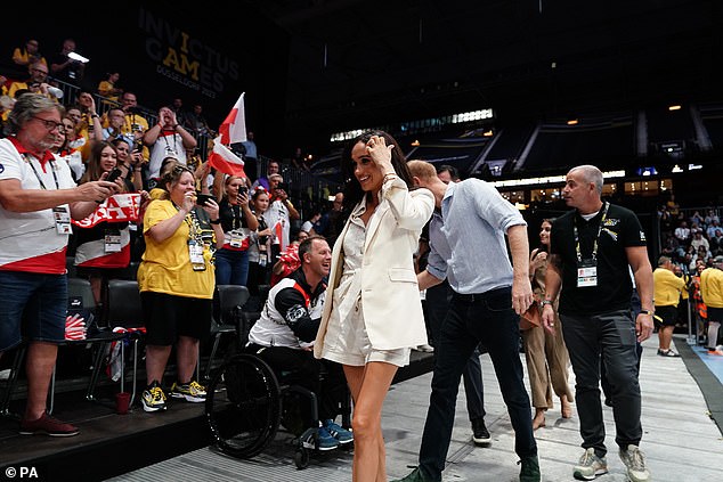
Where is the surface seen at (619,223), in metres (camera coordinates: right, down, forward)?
(1.40, -0.09, 2.67)

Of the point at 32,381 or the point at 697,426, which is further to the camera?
the point at 697,426

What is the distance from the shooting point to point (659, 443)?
10.4 feet

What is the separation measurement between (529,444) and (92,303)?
2.86 meters

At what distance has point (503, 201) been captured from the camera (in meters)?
2.37

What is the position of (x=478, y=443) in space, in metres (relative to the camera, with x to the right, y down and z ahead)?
(0.73, 1.27, 3.07)

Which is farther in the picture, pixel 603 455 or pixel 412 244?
pixel 603 455

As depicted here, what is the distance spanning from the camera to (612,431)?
135 inches

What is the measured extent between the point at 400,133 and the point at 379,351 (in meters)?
21.9

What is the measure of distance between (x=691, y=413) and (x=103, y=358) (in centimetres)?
449

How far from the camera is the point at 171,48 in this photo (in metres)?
8.80

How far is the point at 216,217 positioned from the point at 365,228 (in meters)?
2.02

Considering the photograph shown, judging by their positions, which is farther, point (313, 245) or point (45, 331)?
point (313, 245)

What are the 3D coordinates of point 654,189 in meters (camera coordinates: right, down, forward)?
(11.03, -1.94, 18.50)

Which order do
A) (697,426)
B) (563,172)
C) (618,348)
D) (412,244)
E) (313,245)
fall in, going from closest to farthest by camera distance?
1. (412,244)
2. (618,348)
3. (313,245)
4. (697,426)
5. (563,172)

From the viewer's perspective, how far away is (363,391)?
167cm

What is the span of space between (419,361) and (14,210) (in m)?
4.23

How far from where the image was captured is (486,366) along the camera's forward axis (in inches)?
245

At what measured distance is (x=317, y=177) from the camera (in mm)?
12641

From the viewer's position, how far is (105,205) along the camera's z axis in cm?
335

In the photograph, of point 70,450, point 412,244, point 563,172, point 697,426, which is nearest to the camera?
point 412,244

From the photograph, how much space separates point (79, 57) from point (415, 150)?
16867mm

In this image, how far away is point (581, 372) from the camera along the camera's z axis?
2680 millimetres
